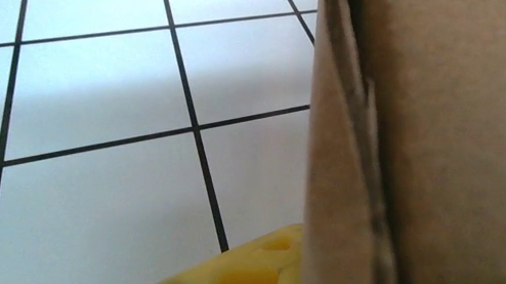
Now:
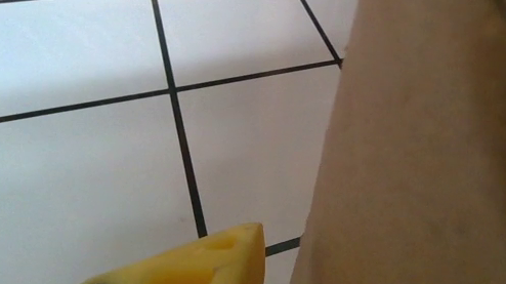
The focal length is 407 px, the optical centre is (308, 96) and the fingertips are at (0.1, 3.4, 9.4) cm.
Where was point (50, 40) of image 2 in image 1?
[81, 79]
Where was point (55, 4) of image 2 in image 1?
[84, 44]
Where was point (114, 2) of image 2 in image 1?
[138, 41]
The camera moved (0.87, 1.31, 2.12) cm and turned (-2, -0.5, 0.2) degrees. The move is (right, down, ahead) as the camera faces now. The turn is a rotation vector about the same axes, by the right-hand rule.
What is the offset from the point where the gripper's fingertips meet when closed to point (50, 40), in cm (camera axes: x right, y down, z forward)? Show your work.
Same point in image 1: (81, 79)
Lens distortion: small
Corrected for the turn = (81, 79) rotated by (2, 0.5, -0.2) degrees = (85, 66)
Disparity in x = 85 - 50 = 35 px
Pixels from centre = 85 - 308 = -223 px
Depth = (focal length * move right - pixels from centre * move ahead) / disparity = (407 * 0.87 - (-223) * 2.12) / 35 = (354.09 - (-472.76)) / 35 = 826.85 / 35 = 23.6 cm
Right of the camera = (x - centre x) * depth / focal length = (50 - 308) * 23.6 / 407 = -15.0 cm
Down from the camera = (y - centre y) * depth / focal length = (40 - 96) * 23.6 / 407 = -3.2 cm
Offset = (right, down, depth) - fingertips = (-15.0, -3.2, 23.6) - (0.1, 3.4, 9.4) = (-15.1, -6.6, 14.2) cm
Between the fingers? no
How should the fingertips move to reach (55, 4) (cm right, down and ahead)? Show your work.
Same point in image 1: (84, 44)
Lens distortion: small
Corrected for the turn = (84, 44) rotated by (2, 0.5, -0.2) degrees = (87, 31)
Disparity in x = 87 - 55 = 32 px
Pixels from centre = 87 - 308 = -221 px
Depth = (focal length * move right - pixels from centre * move ahead) / disparity = (407 * 0.87 - (-221) * 2.12) / 32 = (354.09 - (-468.52)) / 32 = 822.61 / 32 = 25.7 cm
Right of the camera: about -16.2 cm
Down from the camera: about -5.9 cm
Offset = (right, down, depth) - fingertips = (-16.2, -5.9, 25.7) - (0.1, 3.4, 9.4) = (-16.3, -9.3, 16.3) cm
Between the fingers? no
